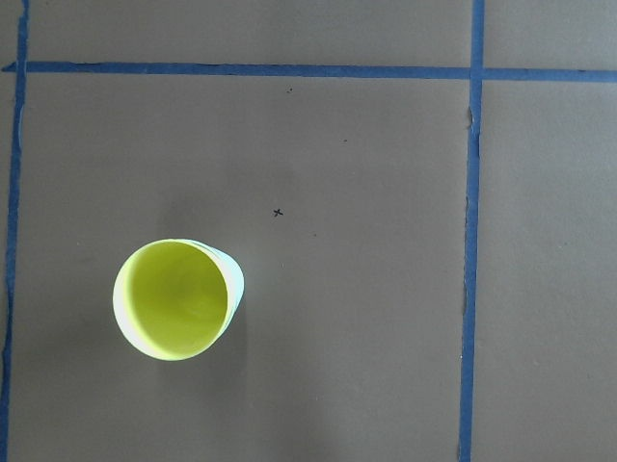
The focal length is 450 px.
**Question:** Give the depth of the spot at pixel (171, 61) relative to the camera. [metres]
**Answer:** Measured from the camera, the spot at pixel (171, 61) is 0.389 metres away.

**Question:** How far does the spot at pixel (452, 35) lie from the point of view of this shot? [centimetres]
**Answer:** The distance between the lens and the spot at pixel (452, 35) is 37.8 centimetres.

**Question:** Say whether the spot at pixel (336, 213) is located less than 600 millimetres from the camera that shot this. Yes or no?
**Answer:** Yes.

